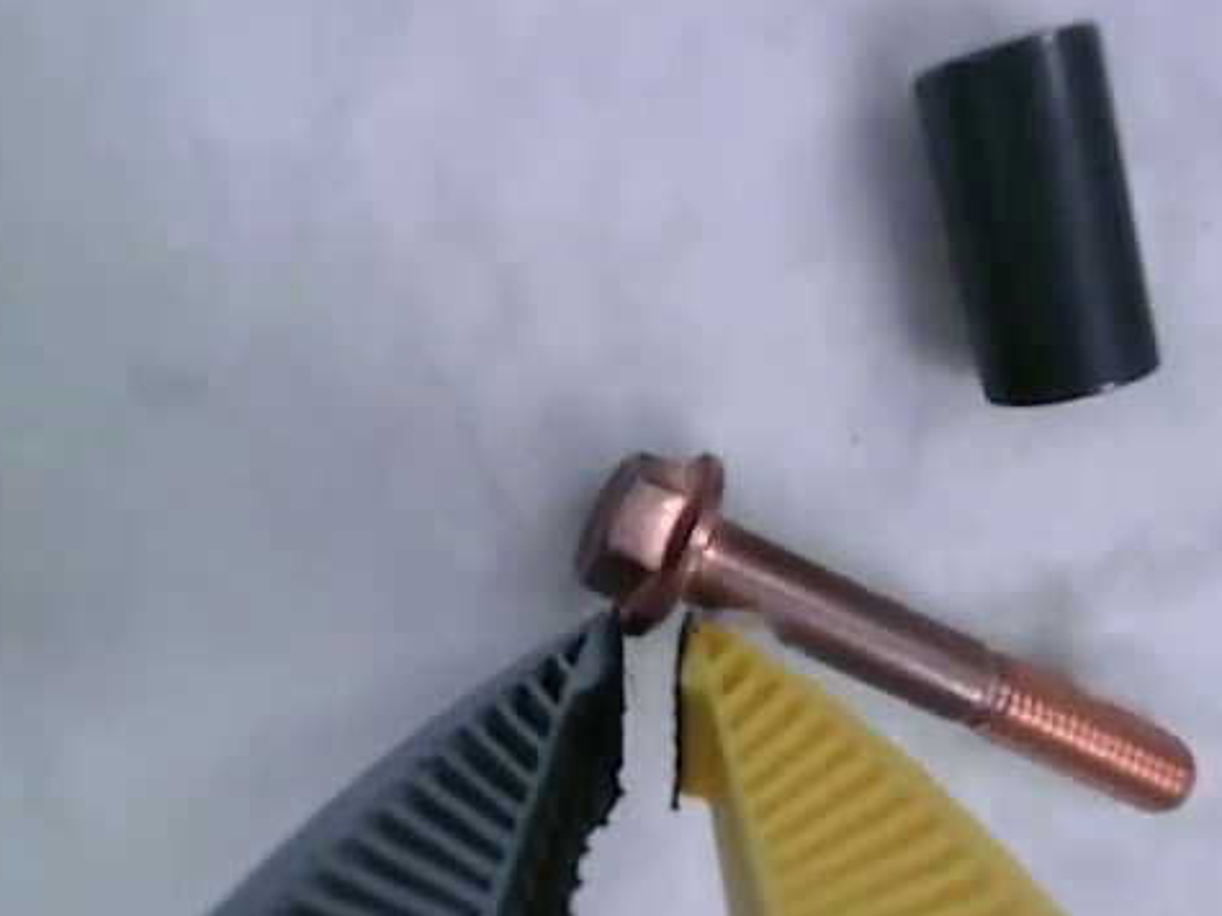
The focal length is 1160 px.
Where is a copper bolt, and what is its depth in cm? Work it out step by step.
Location: (870, 636)
Edge pixels: (592, 509), (1109, 700)
Size in pixels = √((1109 - 592)² + (700 - 509)²) = 551 px
Physical size ≈ 6.7 cm
Depth = focal length × physical size / size in pixels = 1160 × 6.7 / 551 = 14.1 cm
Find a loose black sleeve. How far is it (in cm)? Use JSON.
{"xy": [1038, 212], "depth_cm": 11.6}
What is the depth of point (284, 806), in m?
0.139
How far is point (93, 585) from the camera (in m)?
0.133
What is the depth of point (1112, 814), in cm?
14.5
